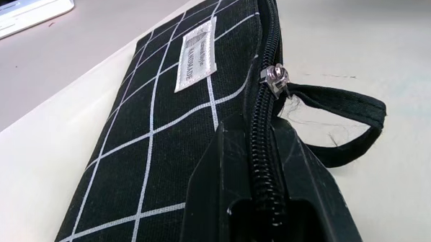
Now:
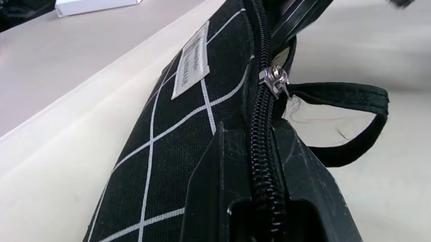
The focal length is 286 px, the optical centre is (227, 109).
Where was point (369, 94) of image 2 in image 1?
on the gripper
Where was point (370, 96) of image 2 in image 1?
on the gripper
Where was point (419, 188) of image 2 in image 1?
out of view
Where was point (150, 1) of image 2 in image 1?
out of view
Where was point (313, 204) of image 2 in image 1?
on the gripper
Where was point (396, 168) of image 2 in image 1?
out of view
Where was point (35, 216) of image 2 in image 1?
hidden
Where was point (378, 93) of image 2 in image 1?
on the gripper
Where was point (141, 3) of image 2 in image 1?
out of view
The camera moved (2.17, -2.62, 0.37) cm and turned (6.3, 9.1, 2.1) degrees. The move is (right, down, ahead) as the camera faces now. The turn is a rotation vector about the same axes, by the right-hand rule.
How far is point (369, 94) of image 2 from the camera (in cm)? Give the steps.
Same point in image 1: it moves with the camera, so can't triangulate
Depth ≈ 9.5 cm
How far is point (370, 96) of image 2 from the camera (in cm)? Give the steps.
Same point in image 1: it moves with the camera, so can't triangulate
Depth ≈ 9.5 cm
